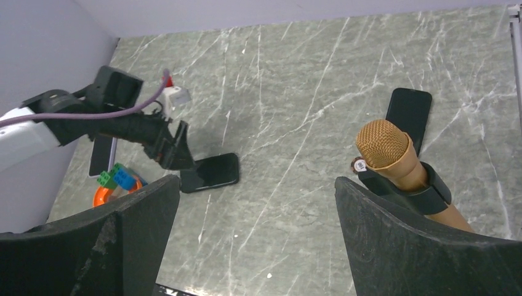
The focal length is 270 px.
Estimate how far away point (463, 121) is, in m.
0.516
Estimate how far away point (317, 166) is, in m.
0.573
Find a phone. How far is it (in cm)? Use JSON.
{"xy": [214, 172], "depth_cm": 63.6}
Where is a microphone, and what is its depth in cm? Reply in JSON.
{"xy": [383, 143], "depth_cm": 24.9}
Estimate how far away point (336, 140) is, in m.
0.580
